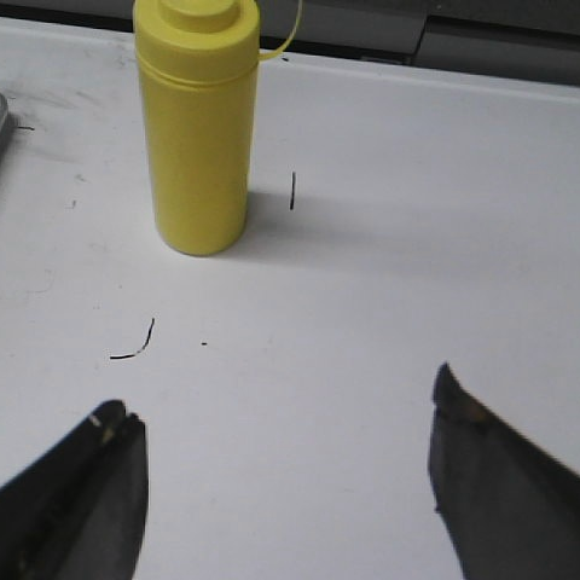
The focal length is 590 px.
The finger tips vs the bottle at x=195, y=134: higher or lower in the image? lower
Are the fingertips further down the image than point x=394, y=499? no
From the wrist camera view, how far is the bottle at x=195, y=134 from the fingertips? around 224 mm
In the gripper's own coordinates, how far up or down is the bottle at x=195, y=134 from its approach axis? 31 mm up
